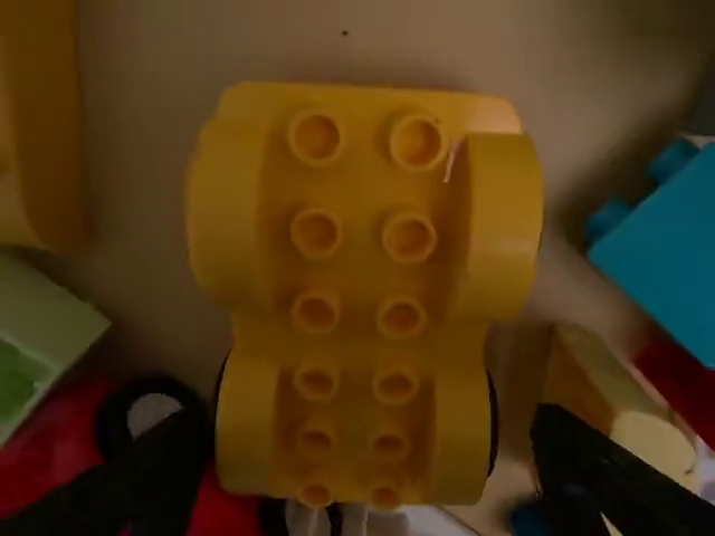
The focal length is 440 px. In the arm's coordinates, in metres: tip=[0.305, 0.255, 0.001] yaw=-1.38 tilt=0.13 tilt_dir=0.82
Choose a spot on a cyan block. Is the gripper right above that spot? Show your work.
Cyan block: at (659, 254)
Going straight down, the gripper lands at: (369, 430)
Offset right in the image: about 0.054 m
Offset up in the image: about 0.039 m
Image right, in the arm's axes = (cos(yaw), sin(yaw)) = (cos(-1.38), sin(-1.38)) = (0.190, -0.982)
Image up, in the arm's axes = (-sin(yaw), cos(yaw)) = (0.982, 0.190)
Move = offset right * image right + offset up * image up = 0.054 * (0.190, -0.982) + 0.039 * (0.982, 0.190) = (0.049, -0.046) m
Goal = tip + move = (0.305, 0.255) + (0.049, -0.046) = (0.354, 0.209) m
Distance to move = sqrt(0.049^2 + (-0.046)^2) = 0.067 m
Lined up (within 0.02 m)? 0.067 >= 0.02, so no
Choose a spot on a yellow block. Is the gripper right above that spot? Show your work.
Yellow block: at (365, 220)
Going straight down, the gripper lands at: (369, 430)
Offset right in the image: about 0.000 m
Offset up in the image: about 0.047 m
Image right, in the arm's axes = (cos(yaw), sin(yaw)) = (cos(-1.38), sin(-1.38)) = (0.190, -0.982)
Image up, in the arm's axes = (-sin(yaw), cos(yaw)) = (0.982, 0.190)
Move = offset right * image right + offset up * image up = 0.000 * (0.190, -0.982) + 0.047 * (0.982, 0.190) = (0.046, 0.009) m
Goal = tip + move = (0.305, 0.255) + (0.046, 0.009) = (0.351, 0.264) m
Distance to move = sqrt(0.046^2 + 0.009^2) = 0.047 m
Lined up (within 0.02 m)? 0.047 >= 0.02, so no
